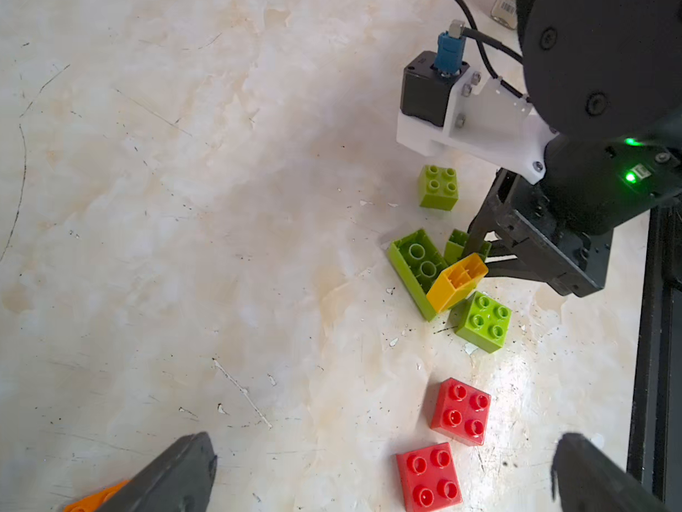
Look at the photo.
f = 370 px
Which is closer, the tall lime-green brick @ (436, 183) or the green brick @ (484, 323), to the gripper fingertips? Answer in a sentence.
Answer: The hand is nearer to either the tall lime-green brick @ (436, 183) or the green brick @ (484, 323), and that one is the green brick.
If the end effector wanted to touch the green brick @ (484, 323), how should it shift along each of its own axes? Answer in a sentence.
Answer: In gripper coordinates, the offset from the fingertips to the green brick @ (484, 323) is 8.1 cm right, 8.6 cm down and 16.1 cm forward.
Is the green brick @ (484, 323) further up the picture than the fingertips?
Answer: Yes.
